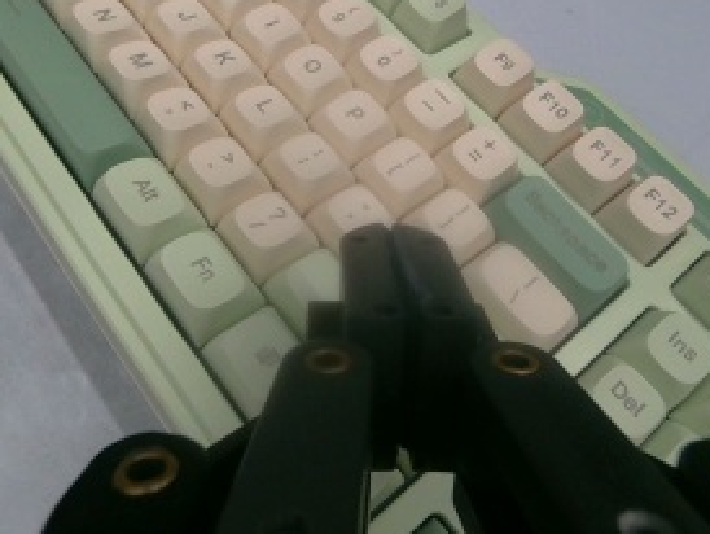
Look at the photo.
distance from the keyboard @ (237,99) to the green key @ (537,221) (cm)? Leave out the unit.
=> 8.1
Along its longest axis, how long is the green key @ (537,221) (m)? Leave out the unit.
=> 0.033
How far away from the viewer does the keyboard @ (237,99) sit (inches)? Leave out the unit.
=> 5.6
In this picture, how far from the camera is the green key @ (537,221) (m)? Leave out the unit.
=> 0.137
